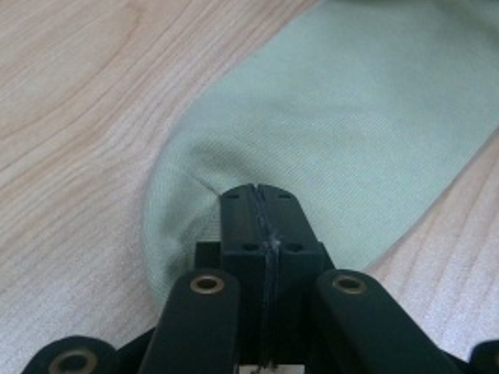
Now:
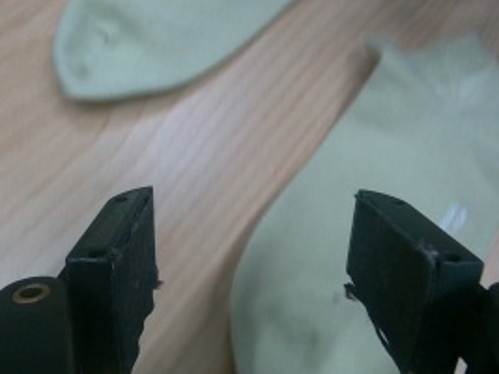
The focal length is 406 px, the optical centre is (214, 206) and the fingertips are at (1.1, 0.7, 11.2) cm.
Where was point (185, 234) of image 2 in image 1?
out of view
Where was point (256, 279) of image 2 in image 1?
out of view
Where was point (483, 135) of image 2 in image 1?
out of view
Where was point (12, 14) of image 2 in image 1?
[78, 126]
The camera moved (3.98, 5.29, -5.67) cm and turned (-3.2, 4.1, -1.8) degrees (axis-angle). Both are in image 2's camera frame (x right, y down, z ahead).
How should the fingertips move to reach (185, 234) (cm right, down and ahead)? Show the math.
Match in image 1: out of view, so can't triangulate
Depth ~ 15.0 cm
Right of the camera = (x - centre x) * depth / focal length = (185 - 214) * 15.0 / 406 = -1.1 cm
Down from the camera = (y - centre y) * depth / focal length = (234 - 206) * 15.0 / 406 = 1.0 cm
From the fingertips = (right, down, depth) - fingertips = (-1.1, 1.0, 15.0) - (1.1, 0.7, 11.2) = (-2.2, 0.3, 3.8) cm
Is that point where the fingertips would close? no
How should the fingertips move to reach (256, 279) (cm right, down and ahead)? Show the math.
Match in image 1: out of view, so can't triangulate
Depth ~ 14.3 cm
Right of the camera = (x - centre x) * depth / focal length = (256 - 214) * 14.3 / 406 = 1.5 cm
Down from the camera = (y - centre y) * depth / focal length = (279 - 206) * 14.3 / 406 = 2.6 cm
From the fingertips = (right, down, depth) - fingertips = (1.5, 2.6, 14.3) - (1.1, 0.7, 11.2) = (0.4, 1.9, 3.1) cm
Is that point where the fingertips would close? no
